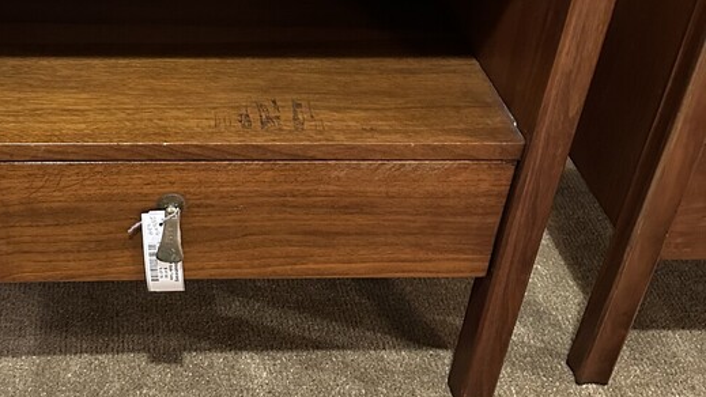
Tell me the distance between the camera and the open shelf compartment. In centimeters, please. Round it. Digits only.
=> 114
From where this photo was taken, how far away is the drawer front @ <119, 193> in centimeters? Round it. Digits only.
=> 103
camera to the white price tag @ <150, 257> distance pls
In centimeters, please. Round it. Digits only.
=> 105
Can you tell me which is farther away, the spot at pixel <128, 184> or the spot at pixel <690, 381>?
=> spot at pixel <690, 381>
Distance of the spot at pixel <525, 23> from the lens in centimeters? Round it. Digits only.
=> 104
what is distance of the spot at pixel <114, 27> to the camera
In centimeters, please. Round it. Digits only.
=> 113
